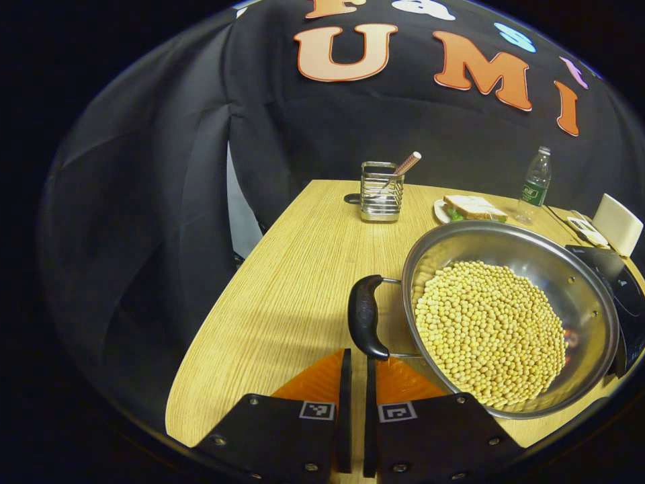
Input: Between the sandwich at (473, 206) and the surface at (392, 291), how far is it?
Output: roughly 27.9 cm
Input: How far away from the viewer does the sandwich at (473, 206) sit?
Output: roughly 34.0 cm
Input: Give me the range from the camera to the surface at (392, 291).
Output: roughly 23.5 cm
